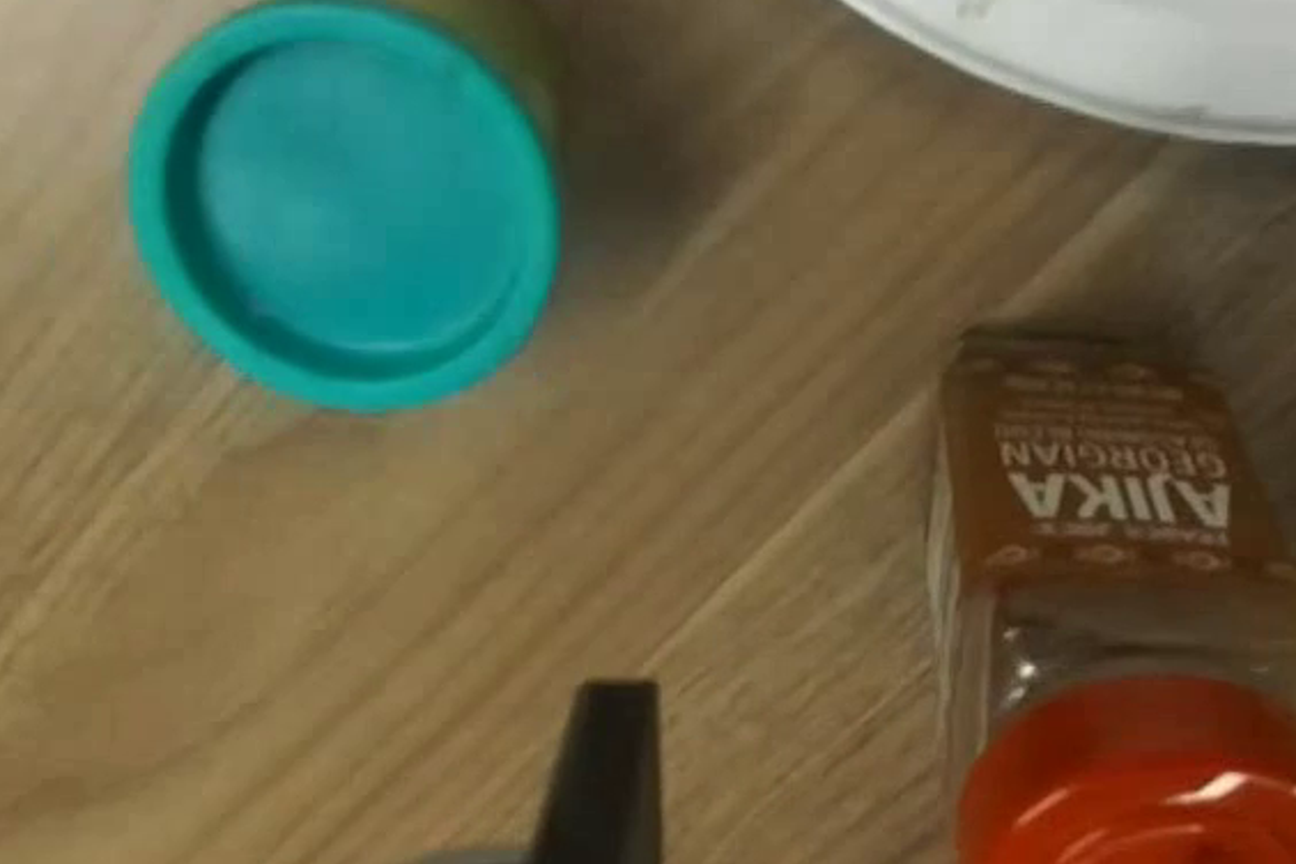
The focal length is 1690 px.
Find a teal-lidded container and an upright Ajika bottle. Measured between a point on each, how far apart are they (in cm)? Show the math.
Teal-lidded container: pixel (350, 201), depth ≈ 20.2 cm
Upright Ajika bottle: pixel (1127, 469), depth ≈ 22.0 cm
Difference across the image ≈ 10.2 cm
Depth difference = 22.0 - 20.2 = 1.8 cm
Total distance = √(difference across the image² + depth difference²) = √(10.2² + 1.8²) = 10.4 cm
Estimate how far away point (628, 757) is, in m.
0.14
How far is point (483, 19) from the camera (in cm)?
21.1
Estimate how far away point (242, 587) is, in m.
0.29
